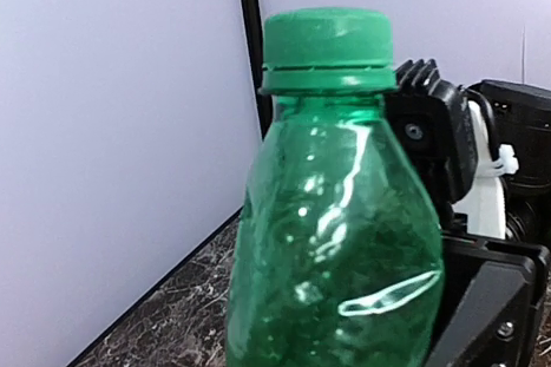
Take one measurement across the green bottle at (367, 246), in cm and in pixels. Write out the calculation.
Physical size ≈ 4.8 cm
Edge pixels: (238, 230), (441, 256)
Apparent size = √((441 − 238)² + (256 − 230)²) = 205 px
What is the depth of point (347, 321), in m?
0.082
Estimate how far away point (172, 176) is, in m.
0.781
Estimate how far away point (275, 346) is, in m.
0.081
